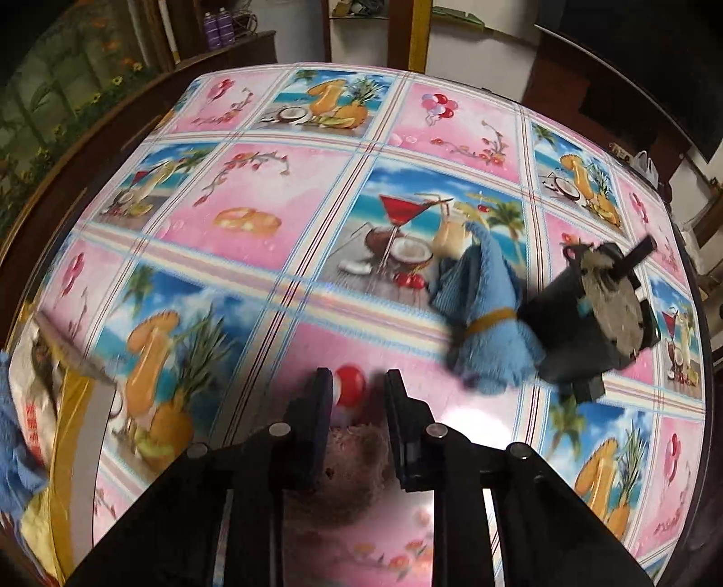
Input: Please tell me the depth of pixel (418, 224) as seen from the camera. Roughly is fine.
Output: About 17 cm
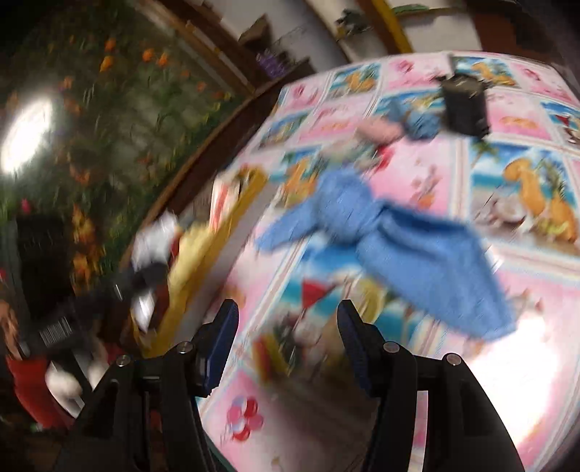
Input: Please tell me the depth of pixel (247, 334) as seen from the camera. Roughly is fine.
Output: About 20 cm
